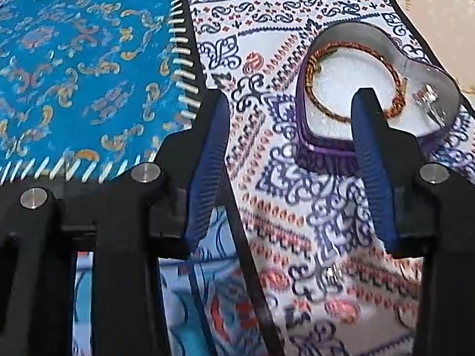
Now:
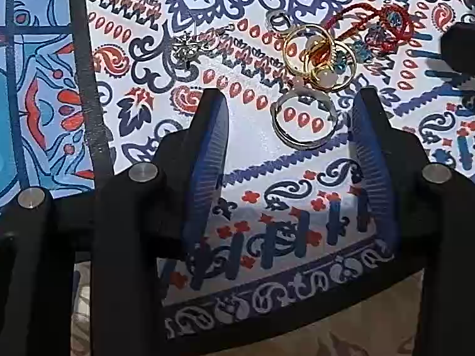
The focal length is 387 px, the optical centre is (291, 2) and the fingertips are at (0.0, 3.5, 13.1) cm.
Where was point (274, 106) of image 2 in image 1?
[396, 305]
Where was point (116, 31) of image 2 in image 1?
[275, 258]
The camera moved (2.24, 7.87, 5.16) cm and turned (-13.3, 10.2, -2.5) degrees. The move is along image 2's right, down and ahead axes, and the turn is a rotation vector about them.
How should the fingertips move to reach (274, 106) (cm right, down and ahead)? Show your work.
Match in image 1: (396, 305)
Lens distortion: too large to triangulate
Estimated depth: about 12.8 cm
Right of the camera = (x - centre x) * depth / focal length = (274 - 291) * 12.8 / 387 = -0.6 cm
Down from the camera = (y - centre y) * depth / focal length = (106 - 2) * 12.8 / 387 = 3.4 cm
Offset = (right, down, depth) - fingertips = (-0.6, 3.4, 12.8) - (0.0, 3.5, 13.1) = (-0.6, -0.1, -0.3) cm
Between the fingers? yes
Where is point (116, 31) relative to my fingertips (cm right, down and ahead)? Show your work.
Match in image 1: (275, 258)
Lens distortion: too large to triangulate
Estimated depth: about 13.8 cm
Right of the camera: about -6.8 cm
Down from the camera: about 1.1 cm
Offset = (right, down, depth) - fingertips = (-6.8, 1.1, 13.8) - (0.0, 3.5, 13.1) = (-6.8, -2.4, 0.7) cm
Between the fingers? no
